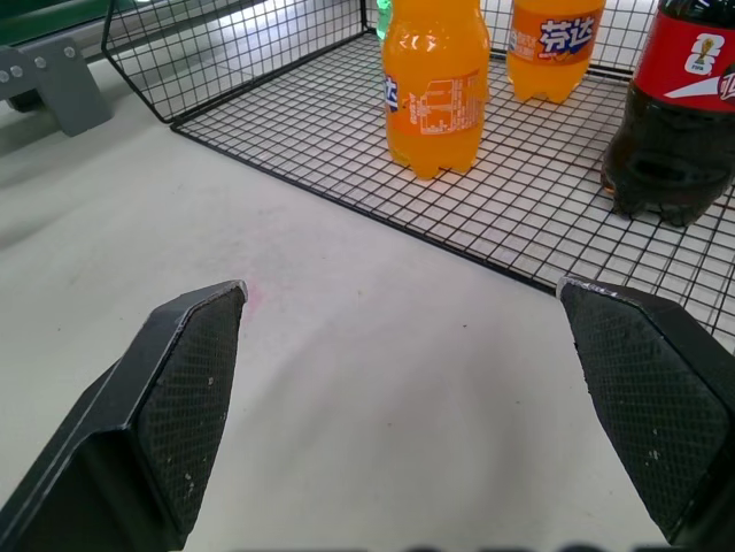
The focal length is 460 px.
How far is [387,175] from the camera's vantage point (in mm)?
301

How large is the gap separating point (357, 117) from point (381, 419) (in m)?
0.263

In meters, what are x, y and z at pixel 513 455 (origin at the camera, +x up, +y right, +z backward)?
(-0.064, 0.054, -0.157)

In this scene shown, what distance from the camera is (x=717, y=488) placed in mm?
60

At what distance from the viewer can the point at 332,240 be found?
10.06 inches

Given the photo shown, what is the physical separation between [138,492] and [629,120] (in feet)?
0.867

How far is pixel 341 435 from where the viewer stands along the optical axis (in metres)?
0.169

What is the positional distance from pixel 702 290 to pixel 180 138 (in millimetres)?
360

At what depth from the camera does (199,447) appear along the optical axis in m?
0.074

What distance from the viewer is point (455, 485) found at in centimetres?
15.1

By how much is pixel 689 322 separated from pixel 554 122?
11.77 inches

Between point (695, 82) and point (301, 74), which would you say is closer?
point (695, 82)

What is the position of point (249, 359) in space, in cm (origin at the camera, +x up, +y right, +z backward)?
(-3.8, -4.8, -20.1)

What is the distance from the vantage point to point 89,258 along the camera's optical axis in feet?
0.868

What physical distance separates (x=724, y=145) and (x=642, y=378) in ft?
0.648

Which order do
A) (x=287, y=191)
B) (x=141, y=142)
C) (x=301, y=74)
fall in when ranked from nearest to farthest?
(x=287, y=191)
(x=141, y=142)
(x=301, y=74)

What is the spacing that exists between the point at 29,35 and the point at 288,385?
1.171 feet

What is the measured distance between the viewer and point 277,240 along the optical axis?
0.260 meters

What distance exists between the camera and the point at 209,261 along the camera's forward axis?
0.252m

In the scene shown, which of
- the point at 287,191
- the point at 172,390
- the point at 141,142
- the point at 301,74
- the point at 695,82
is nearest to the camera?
the point at 172,390

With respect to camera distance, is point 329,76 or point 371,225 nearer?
point 371,225

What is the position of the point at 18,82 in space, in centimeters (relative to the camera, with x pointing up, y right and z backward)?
(14.2, -25.2, -33.3)

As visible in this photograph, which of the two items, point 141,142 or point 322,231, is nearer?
point 322,231
